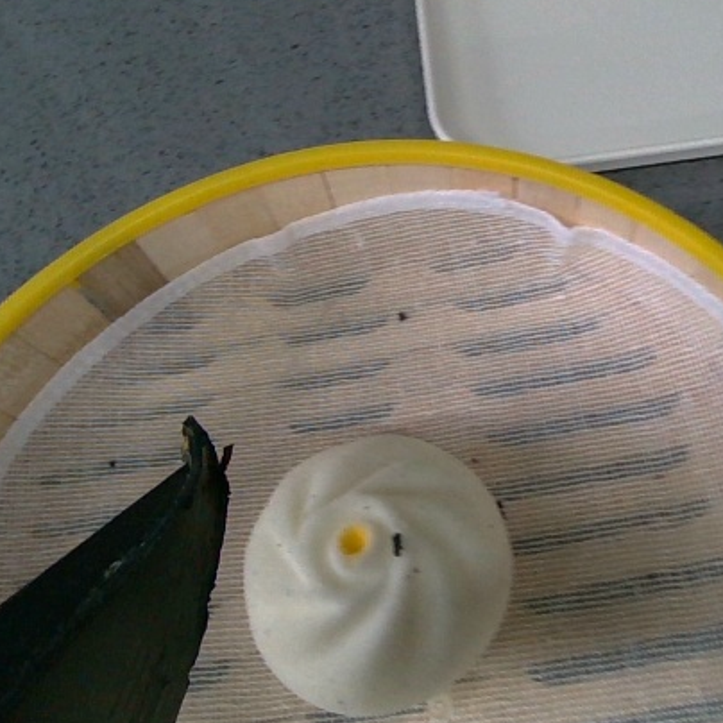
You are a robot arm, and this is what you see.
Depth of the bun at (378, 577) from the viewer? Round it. approx. 13 centimetres
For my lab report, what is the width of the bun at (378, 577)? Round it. approx. 5 centimetres
